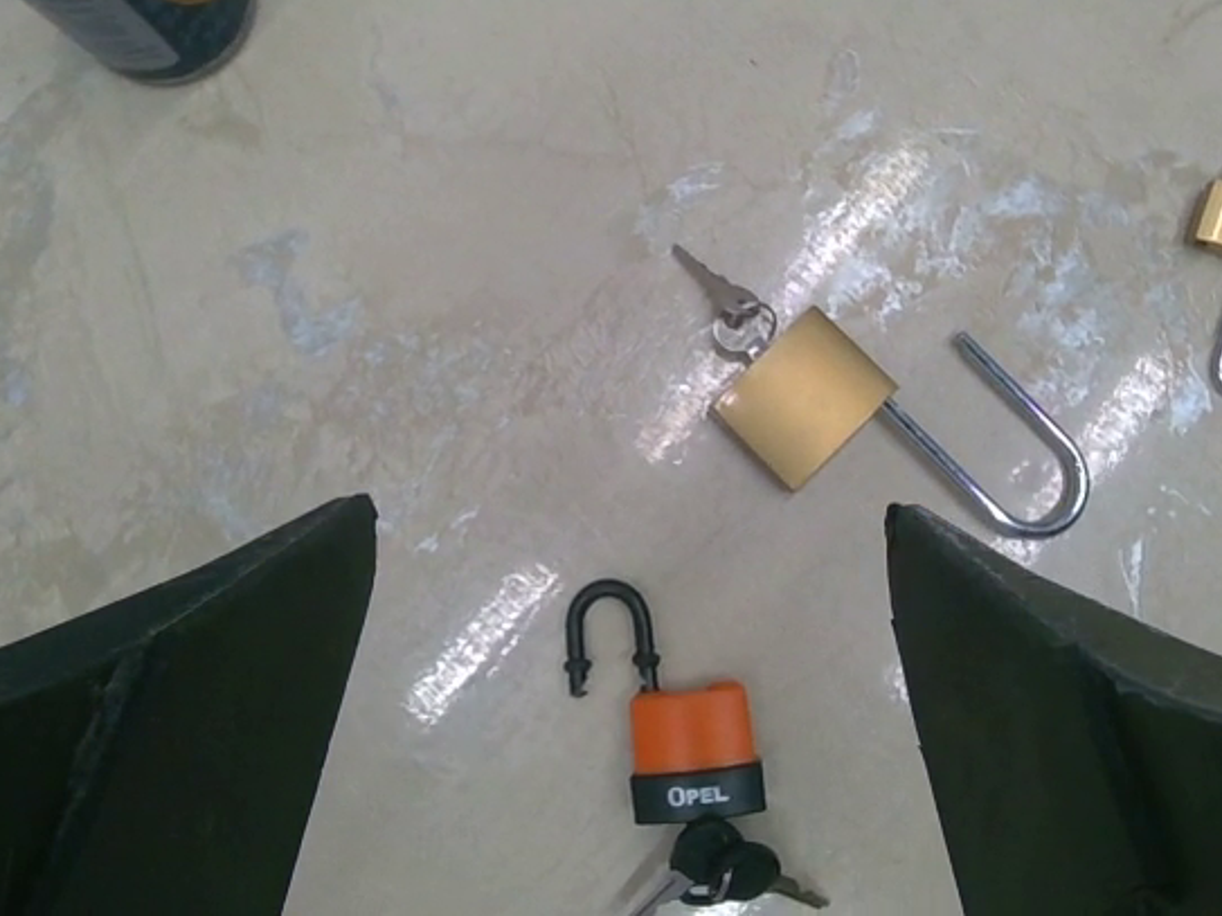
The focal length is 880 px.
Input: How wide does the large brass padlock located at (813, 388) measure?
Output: 2.2 inches.
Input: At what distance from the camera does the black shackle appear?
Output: 12.7 inches.
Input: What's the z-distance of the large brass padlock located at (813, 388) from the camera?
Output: 12.7 inches.
